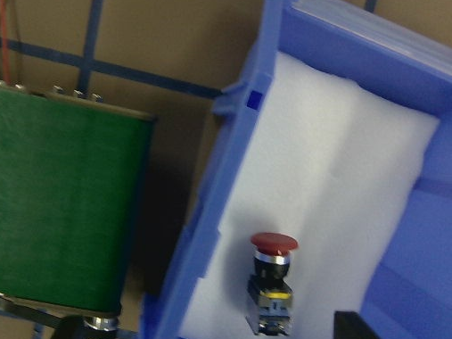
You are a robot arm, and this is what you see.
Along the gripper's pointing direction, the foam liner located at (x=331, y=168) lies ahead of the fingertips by 20.5cm.
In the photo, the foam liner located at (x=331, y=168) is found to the right of the gripper.
